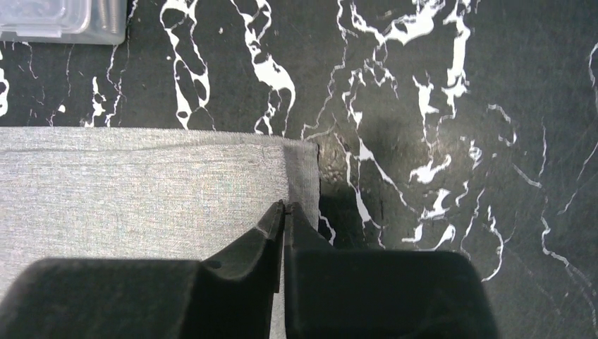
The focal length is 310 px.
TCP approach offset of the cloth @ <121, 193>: 40 millimetres.
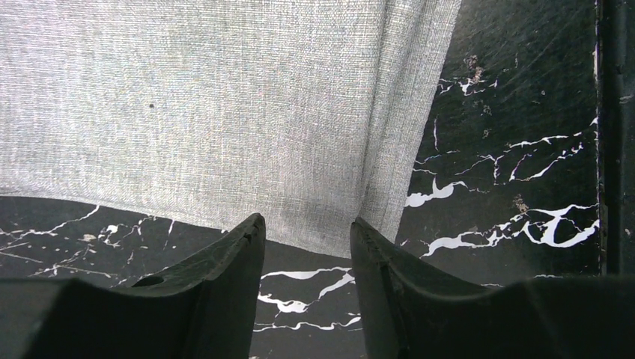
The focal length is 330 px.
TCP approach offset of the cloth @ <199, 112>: 56 millimetres.
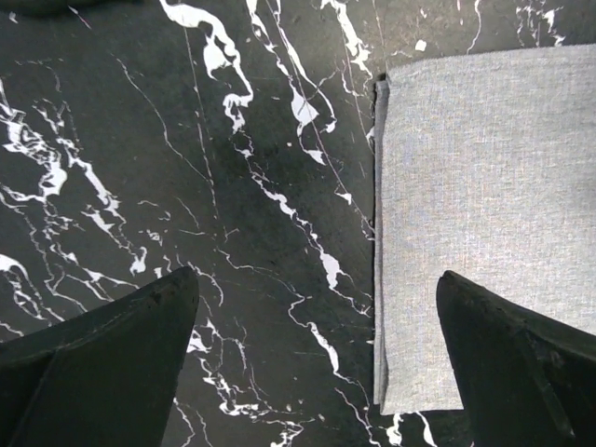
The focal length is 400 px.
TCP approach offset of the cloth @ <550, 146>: 121 millimetres.
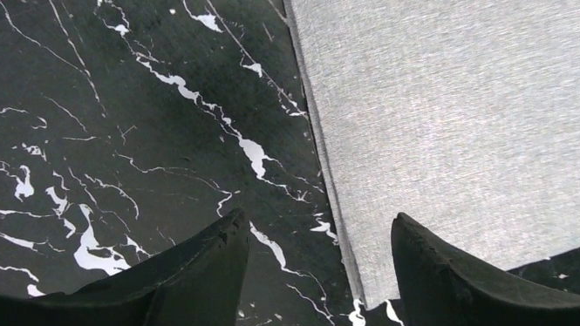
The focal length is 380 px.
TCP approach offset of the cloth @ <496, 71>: 113 millimetres.
